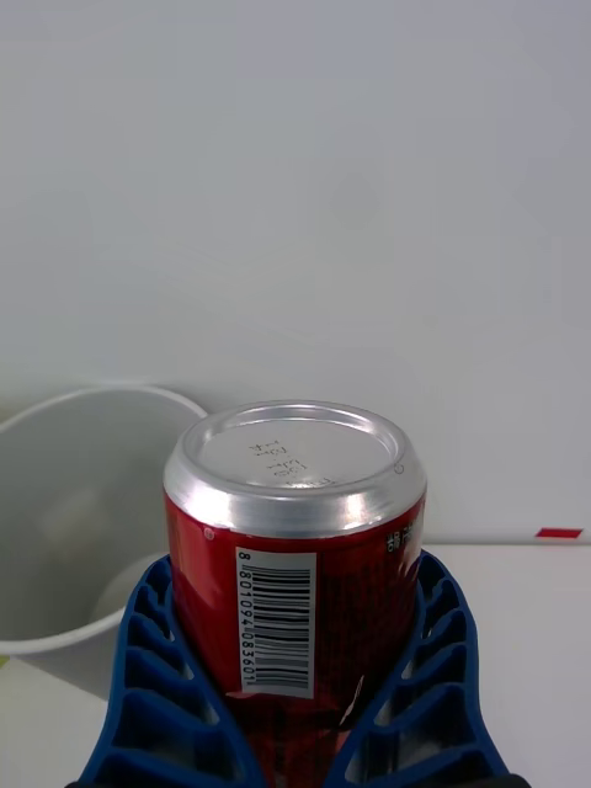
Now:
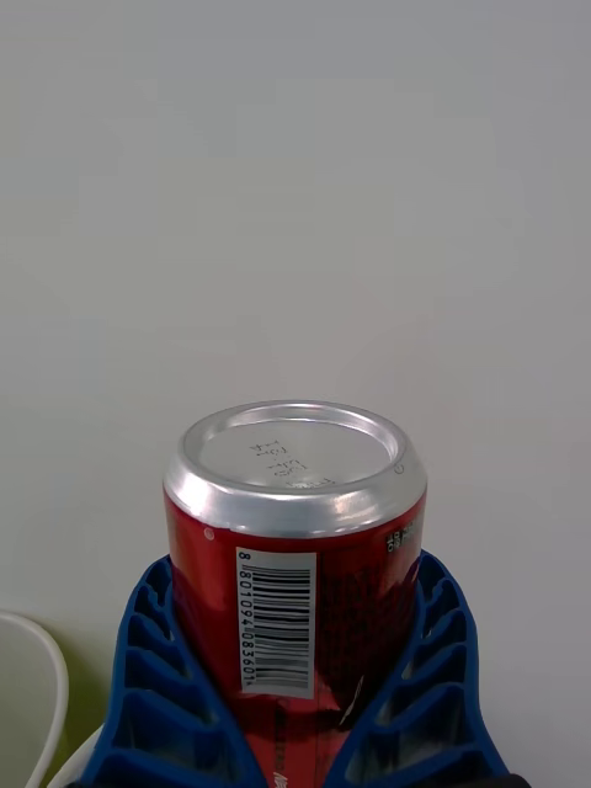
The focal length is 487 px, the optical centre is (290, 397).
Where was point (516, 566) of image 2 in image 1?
[245, 298]
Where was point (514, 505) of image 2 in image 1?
[230, 251]
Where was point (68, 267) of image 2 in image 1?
out of view
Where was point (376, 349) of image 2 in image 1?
[98, 132]
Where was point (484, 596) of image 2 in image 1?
[232, 324]
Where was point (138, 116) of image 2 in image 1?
out of view
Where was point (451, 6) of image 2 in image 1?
out of view
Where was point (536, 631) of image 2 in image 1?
[272, 344]
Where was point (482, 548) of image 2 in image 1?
[219, 288]
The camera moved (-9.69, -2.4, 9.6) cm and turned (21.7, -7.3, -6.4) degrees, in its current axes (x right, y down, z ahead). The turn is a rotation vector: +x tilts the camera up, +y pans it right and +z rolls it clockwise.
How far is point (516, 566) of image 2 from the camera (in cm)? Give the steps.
Same point in image 1: (245, 298)
Lens distortion: small
Corrected for the turn = (245, 298) rotated by (-21.7, 7.3, 6.4) degrees = (309, 484)
Parallax in x = 309 − 516 = -207 px
Pixels from centre = 309 − 290 = 19 px
Depth = (focal length × move right − pixels from centre × move ahead) / parallax = (487 × (-9.69) − 19 × 9.6) / (-207) = (-4719.03 − 182.4) / (-207) = -4901.43 / (-207) = 23.7 cm
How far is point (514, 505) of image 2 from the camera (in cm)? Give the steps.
Same point in image 1: (230, 251)
Lens distortion: small
Corrected for the turn = (230, 251) rotated by (-21.7, 7.3, 6.4) degrees = (300, 438)
Parallax in x = 300 − 514 = -214 px
Pixels from centre = 300 − 290 = 10 px
Depth = (focal length × move right − pixels from centre × move ahead) / parallax = (487 × (-9.69) − 10 × 9.6) / (-214) = (-4719.03 − 96) / (-214) = -4815.03 / (-214) = 22.5 cm
